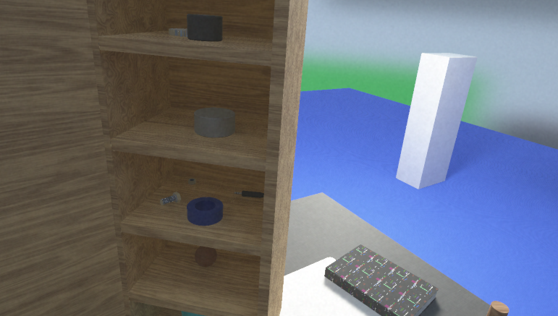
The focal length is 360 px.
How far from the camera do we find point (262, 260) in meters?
0.512

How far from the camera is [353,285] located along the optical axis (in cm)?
81.0

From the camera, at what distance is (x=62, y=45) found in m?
0.418

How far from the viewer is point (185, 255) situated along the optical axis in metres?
0.681

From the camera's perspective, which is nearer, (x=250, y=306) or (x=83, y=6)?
(x=83, y=6)

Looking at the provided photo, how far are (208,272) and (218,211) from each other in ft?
0.517

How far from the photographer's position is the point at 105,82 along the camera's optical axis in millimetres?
459

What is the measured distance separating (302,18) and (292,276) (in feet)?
1.970

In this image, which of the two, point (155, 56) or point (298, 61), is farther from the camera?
point (155, 56)

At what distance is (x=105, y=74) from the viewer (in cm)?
45.7

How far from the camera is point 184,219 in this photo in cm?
55.5

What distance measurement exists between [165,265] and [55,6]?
444mm

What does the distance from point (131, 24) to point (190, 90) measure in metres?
0.154

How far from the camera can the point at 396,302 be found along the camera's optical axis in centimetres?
76.9

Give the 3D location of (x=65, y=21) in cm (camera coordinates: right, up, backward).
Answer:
(-24.5, 15.7, -41.3)

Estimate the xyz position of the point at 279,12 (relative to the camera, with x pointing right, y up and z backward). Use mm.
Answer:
(1, 157, -386)

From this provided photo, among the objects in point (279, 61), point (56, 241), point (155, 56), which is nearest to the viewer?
point (279, 61)
